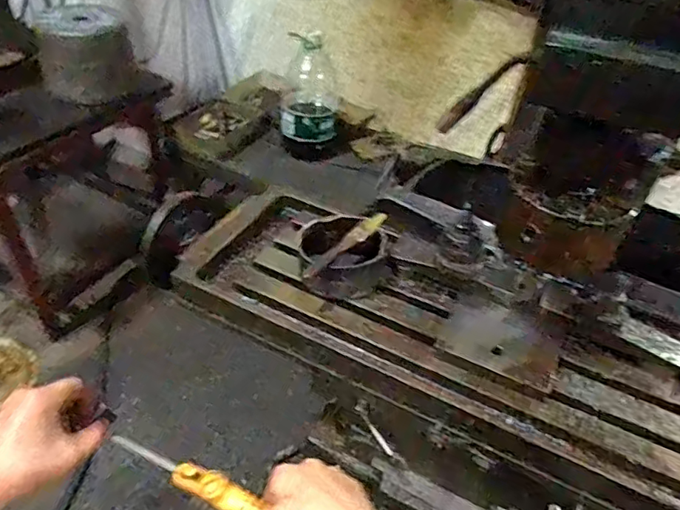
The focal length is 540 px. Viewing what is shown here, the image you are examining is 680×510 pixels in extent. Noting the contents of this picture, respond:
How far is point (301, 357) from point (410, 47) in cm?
145.5

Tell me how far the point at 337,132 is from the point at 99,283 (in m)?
0.918

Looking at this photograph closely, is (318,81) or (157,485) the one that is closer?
(157,485)

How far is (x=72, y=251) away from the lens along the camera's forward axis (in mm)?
1960

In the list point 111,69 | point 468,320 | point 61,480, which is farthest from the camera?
point 111,69

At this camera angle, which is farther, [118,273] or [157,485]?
[118,273]

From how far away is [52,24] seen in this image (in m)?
1.366

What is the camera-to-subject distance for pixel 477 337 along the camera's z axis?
62.9cm

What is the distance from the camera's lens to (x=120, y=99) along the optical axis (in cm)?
154.8

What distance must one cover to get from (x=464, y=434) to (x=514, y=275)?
0.196 m

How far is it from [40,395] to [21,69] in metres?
1.329

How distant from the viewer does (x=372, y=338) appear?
646 millimetres

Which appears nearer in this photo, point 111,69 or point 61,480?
point 61,480

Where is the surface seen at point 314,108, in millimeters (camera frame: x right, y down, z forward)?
(-79, -456, 1669)

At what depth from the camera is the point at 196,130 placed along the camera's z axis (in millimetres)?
1779

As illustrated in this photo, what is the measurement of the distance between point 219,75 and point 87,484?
1.590 meters

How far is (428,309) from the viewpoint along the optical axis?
661mm

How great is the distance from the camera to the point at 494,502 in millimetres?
640

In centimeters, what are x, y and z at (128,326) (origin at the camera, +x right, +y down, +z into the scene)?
(-69.3, 23.4, 176.4)

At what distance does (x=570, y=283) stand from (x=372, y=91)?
145.0cm

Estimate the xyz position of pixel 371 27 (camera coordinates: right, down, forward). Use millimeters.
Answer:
(108, -781, 1845)

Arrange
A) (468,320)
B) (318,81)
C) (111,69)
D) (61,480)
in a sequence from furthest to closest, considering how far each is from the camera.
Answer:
(318,81) > (111,69) > (61,480) > (468,320)

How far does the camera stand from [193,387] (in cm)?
158.5
